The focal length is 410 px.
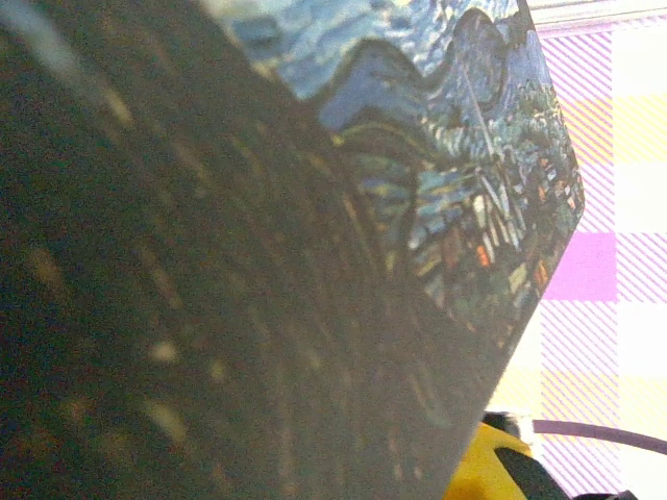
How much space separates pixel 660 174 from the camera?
0.502 metres

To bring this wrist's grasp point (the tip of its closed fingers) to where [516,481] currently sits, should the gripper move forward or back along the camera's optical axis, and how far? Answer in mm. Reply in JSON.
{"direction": "back", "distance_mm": 38}

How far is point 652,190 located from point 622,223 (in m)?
0.053

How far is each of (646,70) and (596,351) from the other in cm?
36.2

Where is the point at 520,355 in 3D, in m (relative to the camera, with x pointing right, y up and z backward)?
(0.249, -0.135, -0.524)

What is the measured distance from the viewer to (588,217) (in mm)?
520

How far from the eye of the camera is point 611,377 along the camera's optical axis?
49.6 cm

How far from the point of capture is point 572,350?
1.671 feet

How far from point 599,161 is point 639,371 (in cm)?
26.3

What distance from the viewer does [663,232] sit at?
49.5cm

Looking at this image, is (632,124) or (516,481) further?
(632,124)

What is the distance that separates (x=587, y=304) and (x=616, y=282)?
0.044 m

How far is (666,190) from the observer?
1.637 ft

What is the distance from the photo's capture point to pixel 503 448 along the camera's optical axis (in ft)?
0.206

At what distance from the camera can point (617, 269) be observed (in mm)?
505

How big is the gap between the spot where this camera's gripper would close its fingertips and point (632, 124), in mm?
605

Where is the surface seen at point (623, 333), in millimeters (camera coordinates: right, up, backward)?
(363, -101, -497)

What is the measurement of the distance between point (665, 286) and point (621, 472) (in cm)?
22.9

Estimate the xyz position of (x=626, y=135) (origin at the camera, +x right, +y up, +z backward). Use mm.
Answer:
(381, 147, -515)

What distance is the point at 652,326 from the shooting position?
19.26 inches

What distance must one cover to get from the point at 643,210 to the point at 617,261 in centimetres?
7.1
